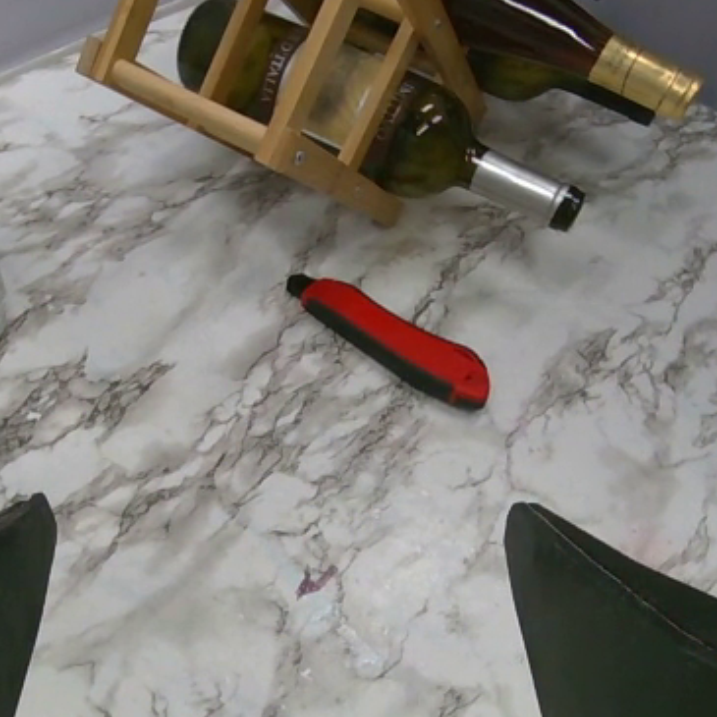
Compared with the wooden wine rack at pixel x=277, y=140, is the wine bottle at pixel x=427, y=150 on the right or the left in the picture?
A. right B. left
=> A
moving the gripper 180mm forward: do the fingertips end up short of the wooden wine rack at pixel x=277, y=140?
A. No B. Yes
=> B
